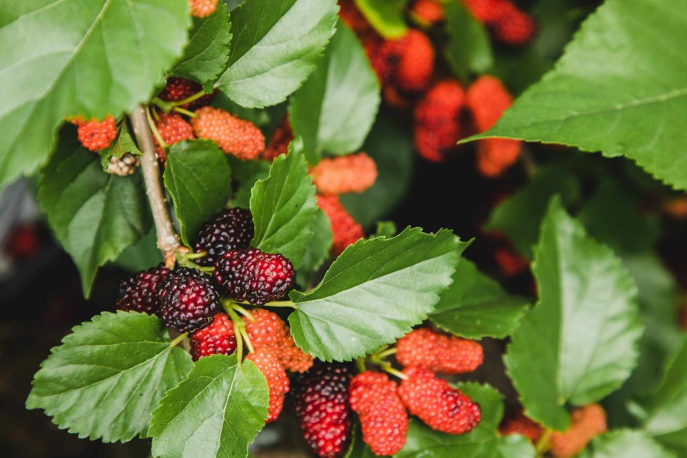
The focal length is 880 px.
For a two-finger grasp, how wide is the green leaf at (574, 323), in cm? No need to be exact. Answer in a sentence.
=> The width of the green leaf at (574, 323) is 3 centimetres.
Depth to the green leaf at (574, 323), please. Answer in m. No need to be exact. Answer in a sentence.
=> Looking through the camera, the green leaf at (574, 323) is about 0.25 metres away.
